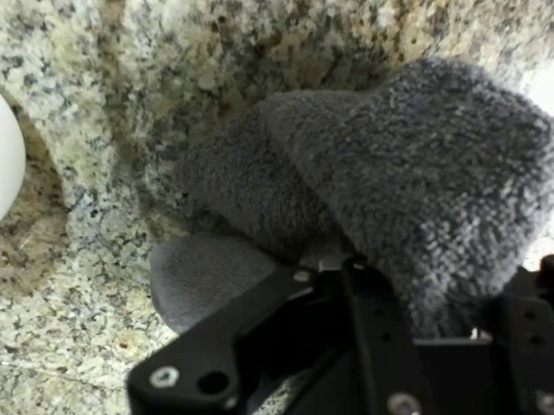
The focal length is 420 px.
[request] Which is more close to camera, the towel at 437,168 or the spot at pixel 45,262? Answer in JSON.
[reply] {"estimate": "towel at 437,168"}
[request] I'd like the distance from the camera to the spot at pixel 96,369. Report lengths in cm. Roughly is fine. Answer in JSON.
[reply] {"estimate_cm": 37}
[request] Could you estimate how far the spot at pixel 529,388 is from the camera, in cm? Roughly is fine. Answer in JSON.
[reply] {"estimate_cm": 7}
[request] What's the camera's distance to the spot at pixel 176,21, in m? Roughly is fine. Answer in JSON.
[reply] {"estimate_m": 0.23}
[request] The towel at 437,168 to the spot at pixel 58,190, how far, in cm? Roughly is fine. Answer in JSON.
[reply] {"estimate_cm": 25}
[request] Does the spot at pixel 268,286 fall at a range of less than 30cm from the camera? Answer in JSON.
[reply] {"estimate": true}
